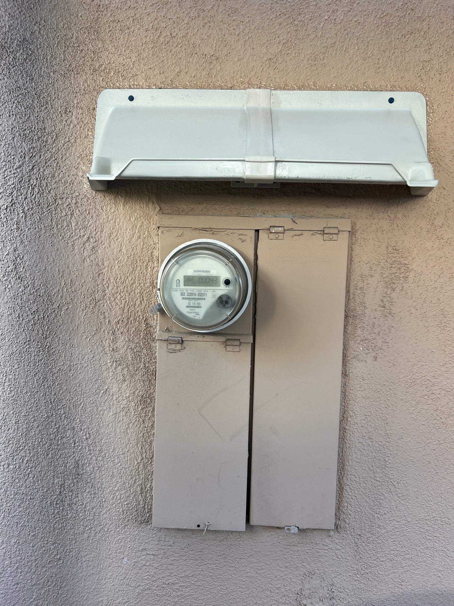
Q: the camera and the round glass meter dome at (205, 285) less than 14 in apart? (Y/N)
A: N
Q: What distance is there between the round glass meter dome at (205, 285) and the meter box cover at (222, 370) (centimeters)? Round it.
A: Somewhere around 17 cm.
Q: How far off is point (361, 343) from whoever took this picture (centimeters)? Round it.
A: 83 cm from the camera.
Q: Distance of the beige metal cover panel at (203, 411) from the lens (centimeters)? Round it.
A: Depth: 80 cm.
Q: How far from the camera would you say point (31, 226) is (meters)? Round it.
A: 0.85 m.
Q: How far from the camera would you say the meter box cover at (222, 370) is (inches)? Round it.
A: 31 in.
